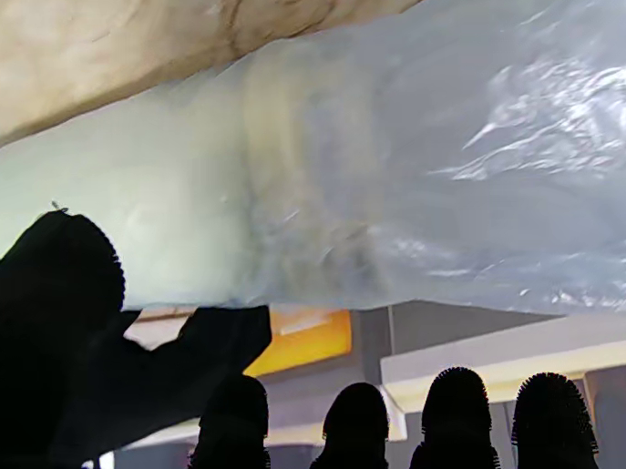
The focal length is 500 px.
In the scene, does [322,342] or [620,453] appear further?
[322,342]

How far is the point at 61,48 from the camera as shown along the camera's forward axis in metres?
0.17

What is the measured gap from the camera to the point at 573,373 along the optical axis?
439 millimetres

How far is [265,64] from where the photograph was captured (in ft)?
0.57

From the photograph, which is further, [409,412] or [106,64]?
[409,412]

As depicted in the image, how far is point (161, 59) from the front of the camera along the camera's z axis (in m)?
0.18

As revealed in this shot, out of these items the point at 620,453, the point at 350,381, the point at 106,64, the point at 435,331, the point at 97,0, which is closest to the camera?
the point at 97,0

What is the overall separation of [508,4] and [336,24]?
0.05m

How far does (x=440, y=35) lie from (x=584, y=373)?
0.39m

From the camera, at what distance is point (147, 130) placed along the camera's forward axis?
0.19 m

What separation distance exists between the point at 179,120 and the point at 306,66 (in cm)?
5.1

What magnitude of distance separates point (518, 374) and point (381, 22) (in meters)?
0.42

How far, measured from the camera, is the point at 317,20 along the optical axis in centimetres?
16.9

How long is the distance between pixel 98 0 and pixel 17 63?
42mm

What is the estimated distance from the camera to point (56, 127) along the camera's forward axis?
0.20 meters

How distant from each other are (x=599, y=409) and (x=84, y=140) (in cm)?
44.1

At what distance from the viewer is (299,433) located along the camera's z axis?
0.72m

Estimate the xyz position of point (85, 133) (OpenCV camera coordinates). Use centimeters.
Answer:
(-8.5, -3.8, 19.2)

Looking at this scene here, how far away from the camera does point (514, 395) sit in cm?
47.8

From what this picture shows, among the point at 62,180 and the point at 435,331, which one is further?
the point at 435,331

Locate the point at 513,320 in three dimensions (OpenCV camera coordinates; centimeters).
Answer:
(20.6, 8.8, 49.9)

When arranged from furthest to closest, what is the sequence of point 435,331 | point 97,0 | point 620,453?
point 435,331
point 620,453
point 97,0

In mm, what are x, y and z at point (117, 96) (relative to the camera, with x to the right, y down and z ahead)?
(-73, -51, 191)
